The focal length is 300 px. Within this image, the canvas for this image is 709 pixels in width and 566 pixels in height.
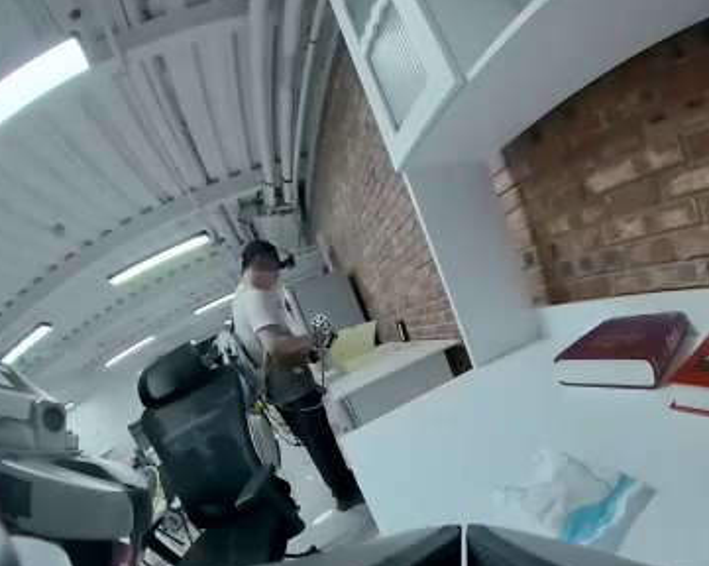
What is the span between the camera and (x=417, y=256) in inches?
59.11

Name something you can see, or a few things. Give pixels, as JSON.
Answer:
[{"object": "person", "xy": [272, 360]}]

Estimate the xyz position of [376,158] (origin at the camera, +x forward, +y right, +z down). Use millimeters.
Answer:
(1639, 88, -662)

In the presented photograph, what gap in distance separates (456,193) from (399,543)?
0.76 m

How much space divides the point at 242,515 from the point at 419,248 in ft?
4.61

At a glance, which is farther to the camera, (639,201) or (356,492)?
(356,492)

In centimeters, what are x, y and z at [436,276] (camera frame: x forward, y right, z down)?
(137.4, 37.4, -4.2)

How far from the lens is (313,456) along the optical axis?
153.8 centimetres

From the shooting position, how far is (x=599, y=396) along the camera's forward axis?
28.1 cm

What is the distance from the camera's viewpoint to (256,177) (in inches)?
133.29

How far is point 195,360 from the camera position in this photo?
3.866ft

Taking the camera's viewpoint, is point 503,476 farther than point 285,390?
No

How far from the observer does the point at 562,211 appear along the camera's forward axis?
2.071 feet

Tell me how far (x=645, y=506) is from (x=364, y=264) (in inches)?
92.86

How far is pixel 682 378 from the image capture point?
0.574 ft

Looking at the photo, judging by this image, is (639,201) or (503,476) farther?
(639,201)

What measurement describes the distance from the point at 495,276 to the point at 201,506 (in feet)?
4.71

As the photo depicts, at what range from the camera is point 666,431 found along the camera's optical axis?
0.15m
